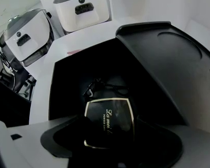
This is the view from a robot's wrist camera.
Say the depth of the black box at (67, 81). Approx. 5.8 inches
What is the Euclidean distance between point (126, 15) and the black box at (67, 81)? Approx. 17.7 inches
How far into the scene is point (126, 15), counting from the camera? Approx. 12.8 inches
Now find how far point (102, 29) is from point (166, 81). Approx. 13.7 inches
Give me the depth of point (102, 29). Approx. 11.9 inches
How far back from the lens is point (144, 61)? Approx. 3.1 inches
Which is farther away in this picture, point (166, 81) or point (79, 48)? Point (79, 48)
